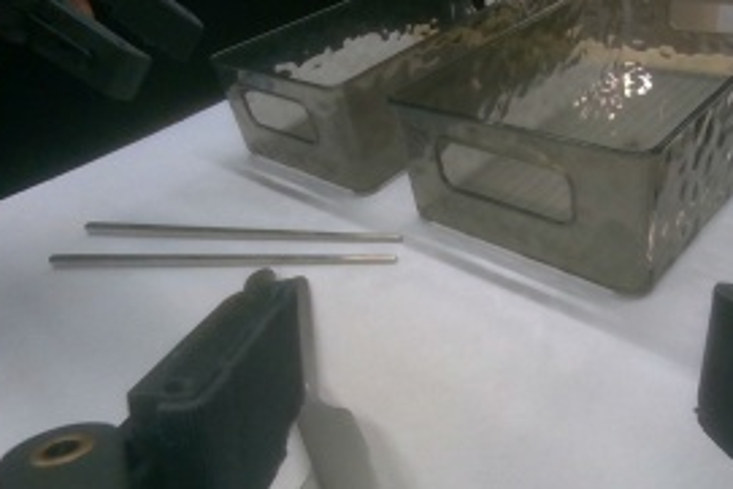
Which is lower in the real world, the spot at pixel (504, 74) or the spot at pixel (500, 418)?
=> spot at pixel (500, 418)
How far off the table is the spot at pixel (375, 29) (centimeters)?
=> 4.3
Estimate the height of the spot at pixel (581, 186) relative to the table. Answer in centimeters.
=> 5.6
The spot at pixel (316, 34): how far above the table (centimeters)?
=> 6.1
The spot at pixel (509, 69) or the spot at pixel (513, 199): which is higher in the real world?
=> spot at pixel (509, 69)
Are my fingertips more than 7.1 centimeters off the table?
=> Yes.
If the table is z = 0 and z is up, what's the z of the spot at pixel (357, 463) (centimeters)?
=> 2.0
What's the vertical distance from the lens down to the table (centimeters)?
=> 19.4
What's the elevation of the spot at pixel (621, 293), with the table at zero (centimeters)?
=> 0.0
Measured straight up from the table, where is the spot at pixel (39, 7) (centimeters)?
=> 15.6
